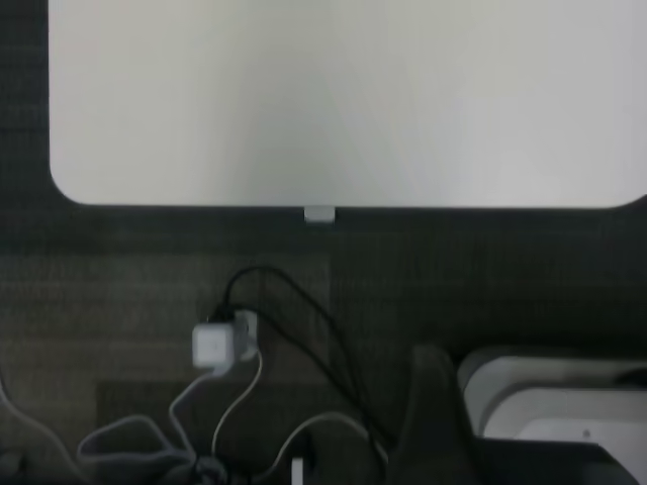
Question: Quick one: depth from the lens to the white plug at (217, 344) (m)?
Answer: 1.016 m

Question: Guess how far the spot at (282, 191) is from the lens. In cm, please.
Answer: 45.0 cm

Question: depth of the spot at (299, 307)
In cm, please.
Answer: 117.7 cm

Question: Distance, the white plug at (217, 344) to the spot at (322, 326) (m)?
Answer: 0.232 m

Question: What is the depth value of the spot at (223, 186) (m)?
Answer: 0.454 m

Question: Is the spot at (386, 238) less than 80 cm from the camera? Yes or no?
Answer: no

